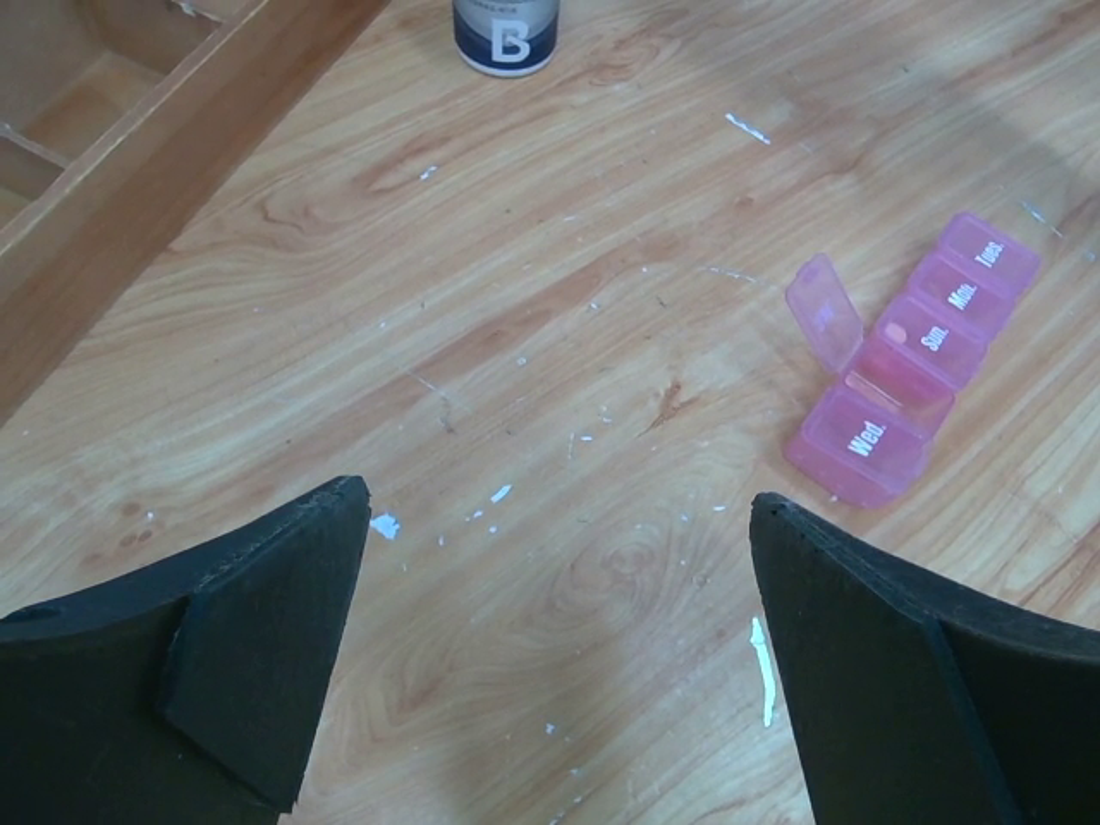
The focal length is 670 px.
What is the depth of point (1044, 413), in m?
0.27
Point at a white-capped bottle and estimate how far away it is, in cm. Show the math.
Pixel: (506, 38)
Edge pixels: (456, 38), (556, 38)
Apparent size = 556 - 456 = 100 px
True size ≈ 4.7 cm
Distance = focal length * true size / apparent size = 670 * 4.7 / 100 = 31.5 cm
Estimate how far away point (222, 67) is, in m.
0.26
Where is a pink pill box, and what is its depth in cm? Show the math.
Pixel: (861, 442)
Edge pixels: (788, 288), (961, 388)
Apparent size = sqrt((961 - 788)^2 + (388 - 288)^2) = 200 px
True size ≈ 7.5 cm
Distance = focal length * true size / apparent size = 670 * 7.5 / 200 = 25.1 cm
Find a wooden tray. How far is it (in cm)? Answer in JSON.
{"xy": [90, 205], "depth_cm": 22.8}
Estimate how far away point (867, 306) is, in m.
0.29
